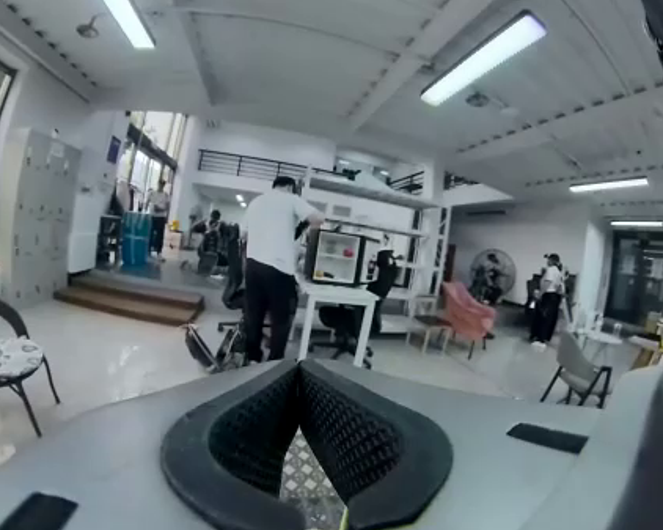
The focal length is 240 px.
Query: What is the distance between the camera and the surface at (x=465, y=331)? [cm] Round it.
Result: 289 centimeters
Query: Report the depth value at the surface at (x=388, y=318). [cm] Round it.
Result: 338 centimeters
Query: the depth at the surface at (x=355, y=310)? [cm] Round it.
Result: 215 centimeters
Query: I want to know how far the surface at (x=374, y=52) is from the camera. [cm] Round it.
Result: 169 centimeters
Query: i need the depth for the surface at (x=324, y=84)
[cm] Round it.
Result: 223 centimeters
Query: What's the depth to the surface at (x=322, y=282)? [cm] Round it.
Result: 217 centimeters
